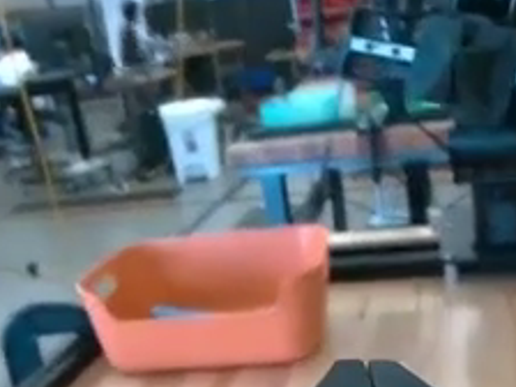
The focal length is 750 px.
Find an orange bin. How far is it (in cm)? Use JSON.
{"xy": [222, 325], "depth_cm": 58.2}
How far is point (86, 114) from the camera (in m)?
4.81
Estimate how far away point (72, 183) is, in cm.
500.3
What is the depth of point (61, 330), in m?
0.67
